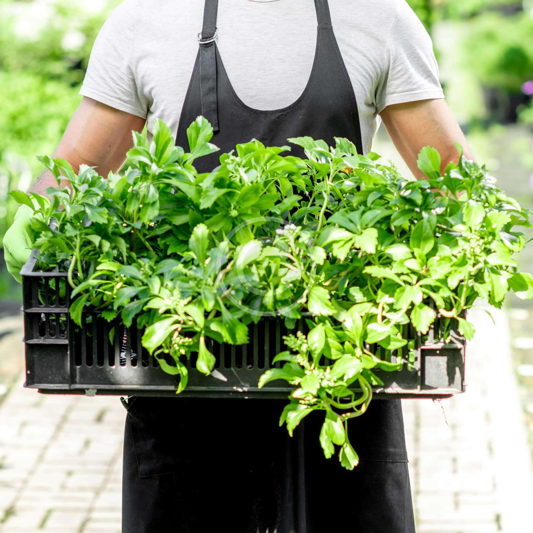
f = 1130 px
The physical length of the black plastic crate comes to roughly 1.9 feet.
Measured from the camera, the black plastic crate is 5.0 feet away.
